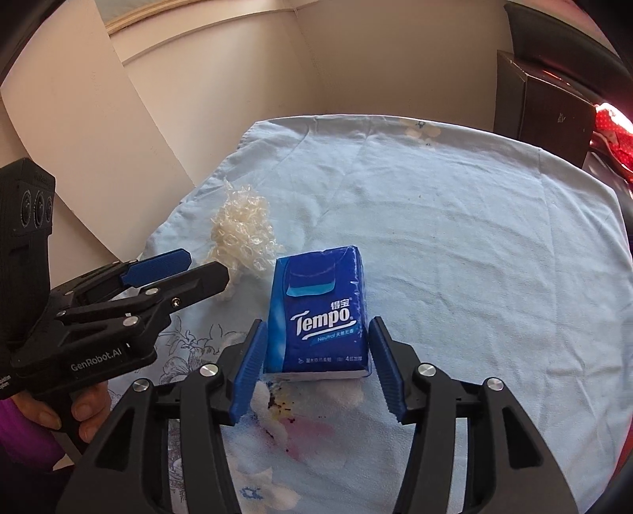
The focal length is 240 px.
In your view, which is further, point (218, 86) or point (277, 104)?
point (277, 104)

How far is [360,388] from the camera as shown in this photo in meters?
0.120

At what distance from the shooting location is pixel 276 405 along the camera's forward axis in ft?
0.404

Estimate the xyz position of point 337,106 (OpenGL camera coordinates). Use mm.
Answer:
(119, 916, -1238)

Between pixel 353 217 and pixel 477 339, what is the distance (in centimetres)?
13.1

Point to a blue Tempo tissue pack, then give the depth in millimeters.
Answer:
[321,312], 125 millimeters

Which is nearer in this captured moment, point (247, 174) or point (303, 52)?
point (247, 174)

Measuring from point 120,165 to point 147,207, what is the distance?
0.131 metres

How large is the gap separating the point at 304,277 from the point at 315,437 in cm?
9.3

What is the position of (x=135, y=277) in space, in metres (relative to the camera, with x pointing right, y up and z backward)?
(-0.137, -0.012, -0.146)

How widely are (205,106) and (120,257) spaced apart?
2.032 ft

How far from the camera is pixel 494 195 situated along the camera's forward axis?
170 millimetres

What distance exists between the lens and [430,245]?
162 millimetres

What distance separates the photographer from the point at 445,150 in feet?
0.707

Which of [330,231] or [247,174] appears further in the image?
[247,174]

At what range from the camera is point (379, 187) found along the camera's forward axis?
0.682 ft

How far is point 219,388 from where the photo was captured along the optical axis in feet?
0.233

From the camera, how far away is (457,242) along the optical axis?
157 millimetres
